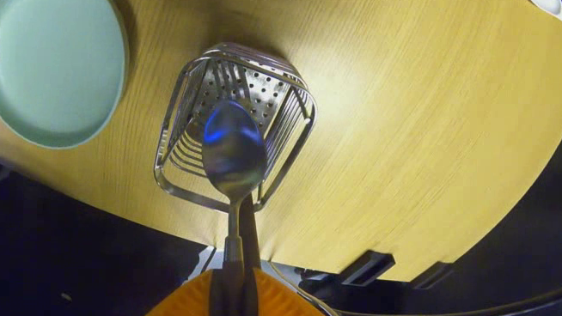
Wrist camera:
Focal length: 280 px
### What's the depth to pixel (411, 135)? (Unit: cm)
26.5 cm.

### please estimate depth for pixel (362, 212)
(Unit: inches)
12.4 in.

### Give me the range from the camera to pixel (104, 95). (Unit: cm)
21.9 cm.

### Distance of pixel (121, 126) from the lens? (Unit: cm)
24.6 cm.

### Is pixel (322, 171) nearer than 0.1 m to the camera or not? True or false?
False.

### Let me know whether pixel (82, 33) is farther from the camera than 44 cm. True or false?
False.

